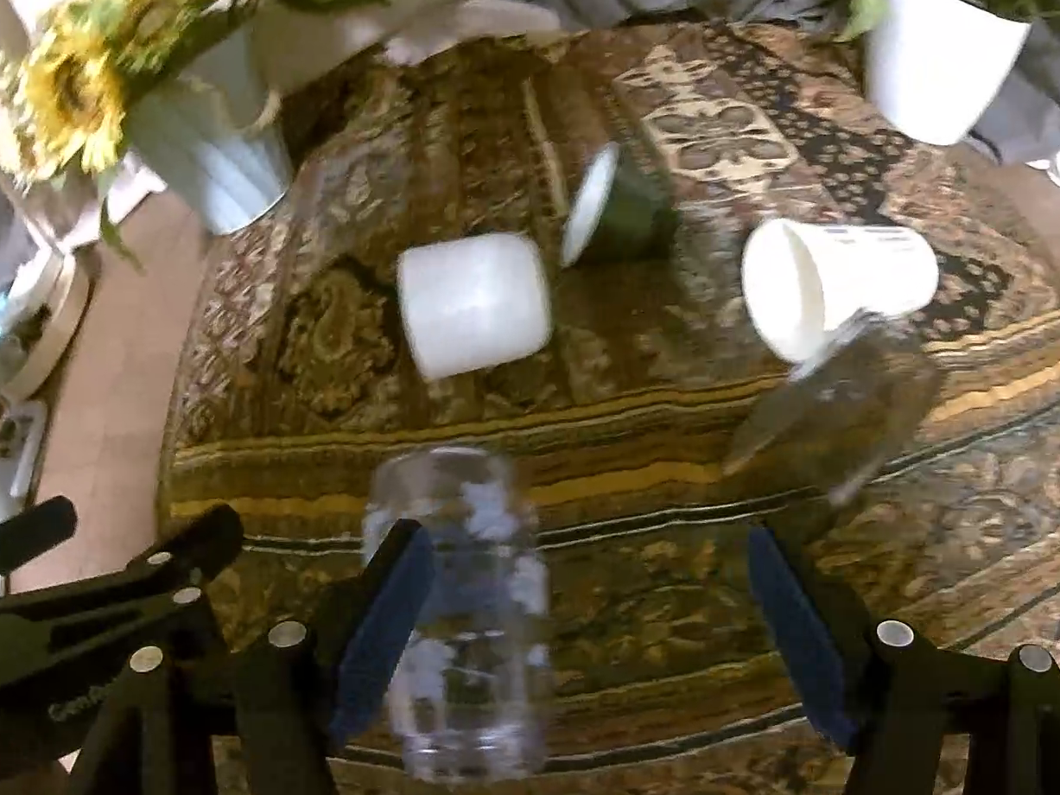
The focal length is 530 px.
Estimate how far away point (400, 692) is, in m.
0.149
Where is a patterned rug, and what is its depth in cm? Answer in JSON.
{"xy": [684, 789], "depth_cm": 17.3}
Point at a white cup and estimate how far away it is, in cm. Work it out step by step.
Position in the image: (473, 297)
Edges: (402, 317), (547, 289)
Span in pixels = √((547 - 402)² + (317 - 289)²) = 148 px
Real span ≈ 6.8 cm
Depth = focal length · real span / span in pixels = 530 · 6.8 / 148 = 24.4 cm
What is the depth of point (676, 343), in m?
0.280
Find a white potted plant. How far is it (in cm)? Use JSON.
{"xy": [948, 9], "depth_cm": 24.1}
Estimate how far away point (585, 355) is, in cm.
27.9
